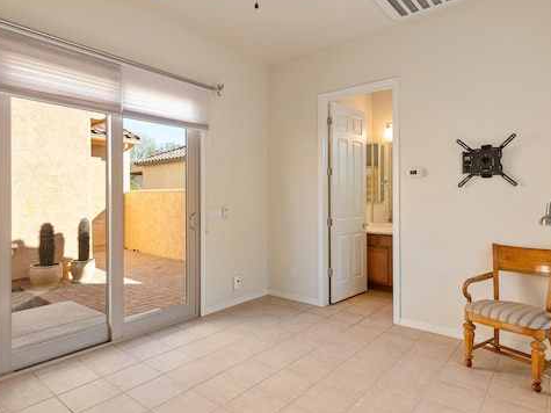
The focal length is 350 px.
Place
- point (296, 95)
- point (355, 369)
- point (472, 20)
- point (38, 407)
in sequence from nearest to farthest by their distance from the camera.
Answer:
point (38, 407) < point (355, 369) < point (472, 20) < point (296, 95)

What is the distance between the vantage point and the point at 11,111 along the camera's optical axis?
2.50 metres

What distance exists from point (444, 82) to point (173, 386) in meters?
3.43

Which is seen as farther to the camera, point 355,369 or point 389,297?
point 389,297

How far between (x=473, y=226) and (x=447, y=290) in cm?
65

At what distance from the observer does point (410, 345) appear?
10.3ft

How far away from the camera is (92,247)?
2970 mm

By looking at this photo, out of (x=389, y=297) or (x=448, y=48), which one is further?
(x=389, y=297)

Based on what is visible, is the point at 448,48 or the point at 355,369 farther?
the point at 448,48

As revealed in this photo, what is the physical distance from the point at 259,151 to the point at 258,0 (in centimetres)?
179

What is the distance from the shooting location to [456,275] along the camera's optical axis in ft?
10.9

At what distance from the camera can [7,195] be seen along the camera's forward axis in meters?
2.49

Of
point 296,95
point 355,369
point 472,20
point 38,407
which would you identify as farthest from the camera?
point 296,95

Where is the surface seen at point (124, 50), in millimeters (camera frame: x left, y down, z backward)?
(1346, -1384, -3153)

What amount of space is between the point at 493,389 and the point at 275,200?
9.83 ft

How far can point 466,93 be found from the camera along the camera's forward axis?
3.25 meters

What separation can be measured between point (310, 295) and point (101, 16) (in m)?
3.56

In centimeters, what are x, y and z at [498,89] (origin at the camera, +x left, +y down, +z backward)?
(-187, -98, -310)

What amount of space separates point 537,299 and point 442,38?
242cm

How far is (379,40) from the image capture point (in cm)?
377

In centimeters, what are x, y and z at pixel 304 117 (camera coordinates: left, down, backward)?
(-35, -108, -439)

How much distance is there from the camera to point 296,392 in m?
2.35

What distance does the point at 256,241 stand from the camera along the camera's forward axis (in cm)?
457
